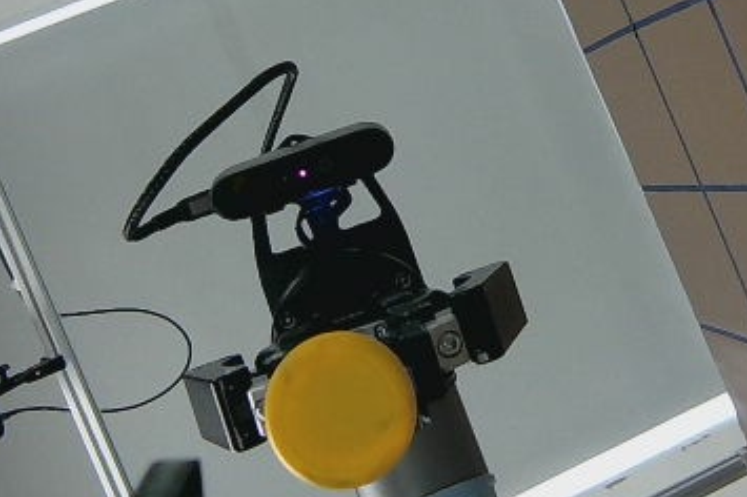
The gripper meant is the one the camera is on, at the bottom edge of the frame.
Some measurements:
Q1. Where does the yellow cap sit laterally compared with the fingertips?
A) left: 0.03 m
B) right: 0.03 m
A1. A)

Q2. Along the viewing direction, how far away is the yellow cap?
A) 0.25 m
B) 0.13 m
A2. A)

